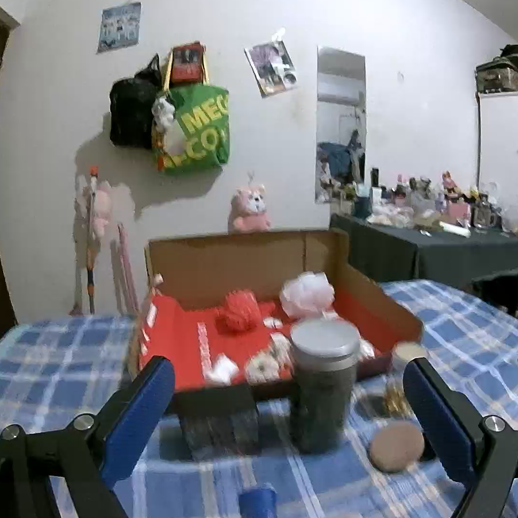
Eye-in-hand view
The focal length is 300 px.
direction to move the cardboard box seen at (200, 271) to reach the grey lid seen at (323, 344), left or right: right
depth from camera, the cardboard box seen at (200, 271) vs the grey lid: farther
